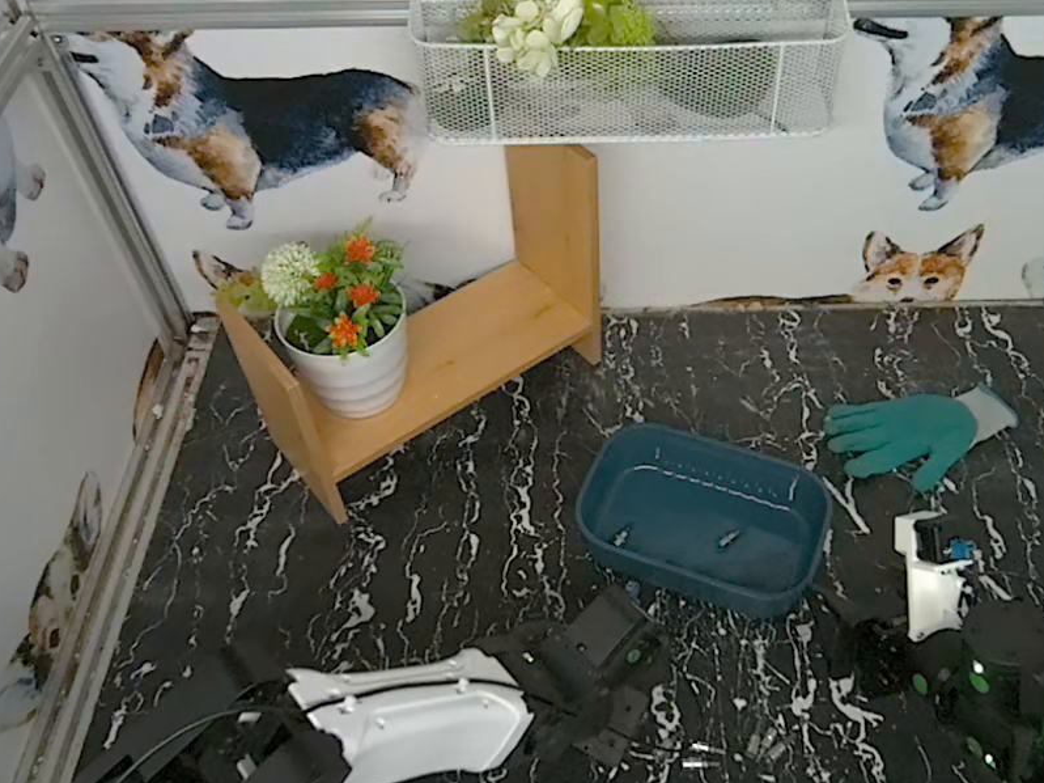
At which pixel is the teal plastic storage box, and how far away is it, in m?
(712, 523), 1.049 m
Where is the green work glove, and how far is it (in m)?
(877, 437), 1.098 m
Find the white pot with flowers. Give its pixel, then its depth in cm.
(340, 314), 94.4 cm
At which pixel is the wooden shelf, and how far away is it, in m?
(470, 343), 1.138 m
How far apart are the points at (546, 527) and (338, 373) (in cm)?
26.8
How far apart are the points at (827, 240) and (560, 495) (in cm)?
46.4
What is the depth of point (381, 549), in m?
1.030
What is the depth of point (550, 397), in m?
1.155
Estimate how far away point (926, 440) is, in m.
1.084
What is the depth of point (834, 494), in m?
1.068
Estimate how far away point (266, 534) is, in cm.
103.9
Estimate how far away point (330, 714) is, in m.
0.503
